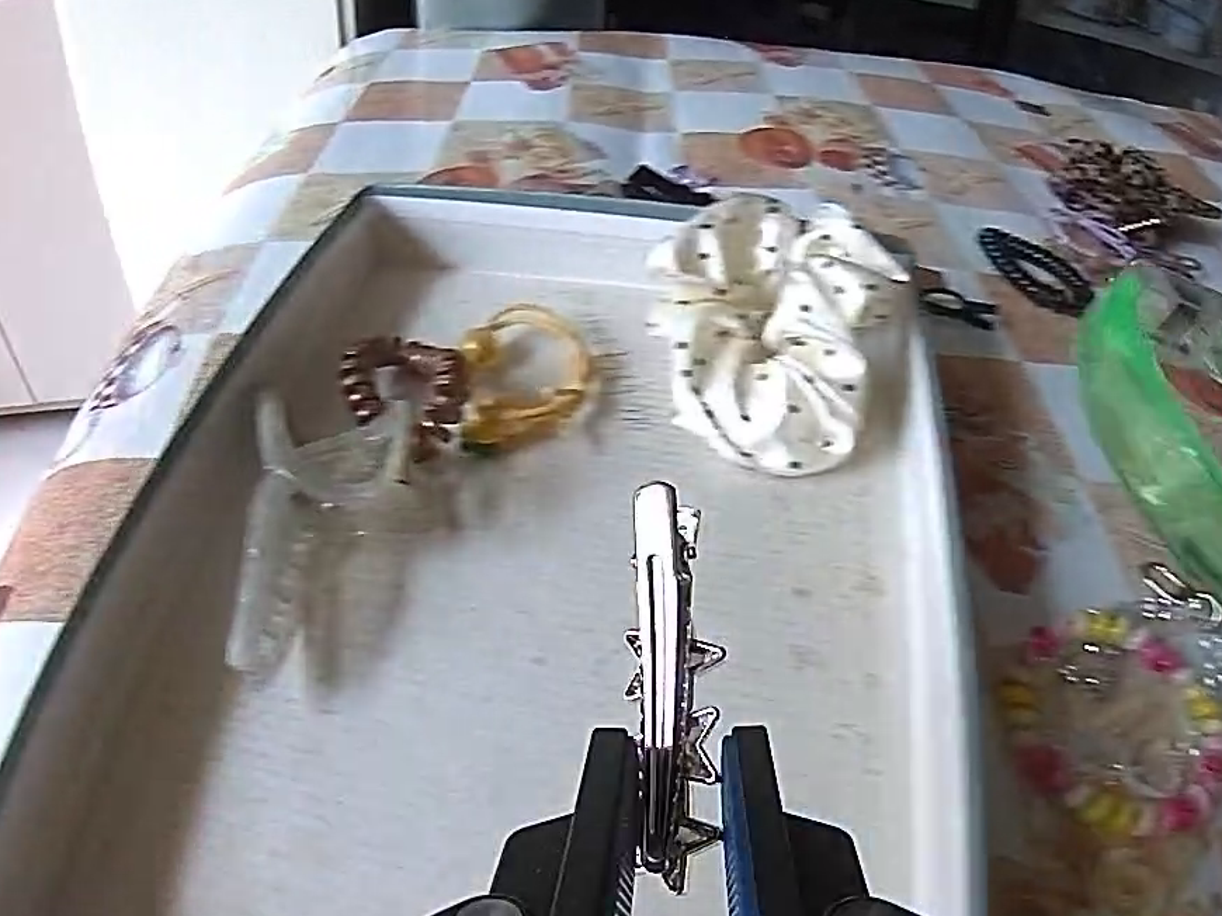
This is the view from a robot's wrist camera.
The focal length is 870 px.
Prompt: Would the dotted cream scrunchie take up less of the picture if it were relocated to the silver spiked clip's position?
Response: no

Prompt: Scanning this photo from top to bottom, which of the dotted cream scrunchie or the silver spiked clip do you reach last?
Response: the silver spiked clip

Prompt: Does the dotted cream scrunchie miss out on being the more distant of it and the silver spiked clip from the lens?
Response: no

